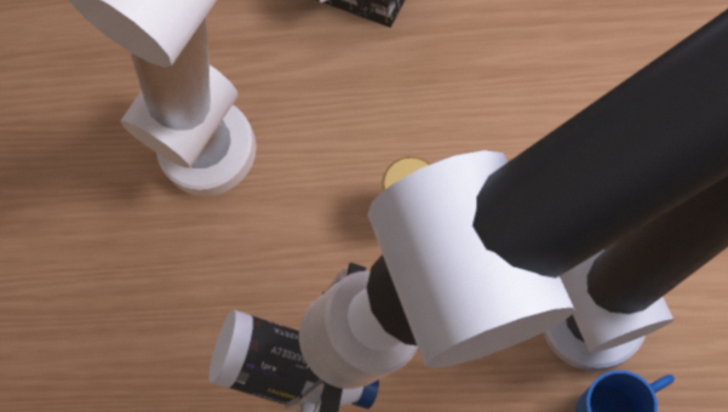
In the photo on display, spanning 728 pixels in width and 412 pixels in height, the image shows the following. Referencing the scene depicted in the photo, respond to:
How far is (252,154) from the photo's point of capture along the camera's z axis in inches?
48.82

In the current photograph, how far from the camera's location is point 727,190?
2.242 feet

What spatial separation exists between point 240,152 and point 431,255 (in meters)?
0.731

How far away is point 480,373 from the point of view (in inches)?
45.04

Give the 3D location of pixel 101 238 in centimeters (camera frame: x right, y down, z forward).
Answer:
(-34.6, 4.2, 124.4)

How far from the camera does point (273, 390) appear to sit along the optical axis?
78.5 cm

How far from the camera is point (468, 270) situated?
0.516m

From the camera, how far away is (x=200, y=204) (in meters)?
1.245

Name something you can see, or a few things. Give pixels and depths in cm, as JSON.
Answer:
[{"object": "bottle", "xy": [269, 362], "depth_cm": 77.6}, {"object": "mug", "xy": [618, 407], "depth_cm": 111.4}]

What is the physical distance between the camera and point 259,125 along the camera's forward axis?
1271 millimetres

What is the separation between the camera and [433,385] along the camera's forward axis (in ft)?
3.756

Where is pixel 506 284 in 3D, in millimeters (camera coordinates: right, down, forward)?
(75, 41, 512)

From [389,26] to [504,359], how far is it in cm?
46.6
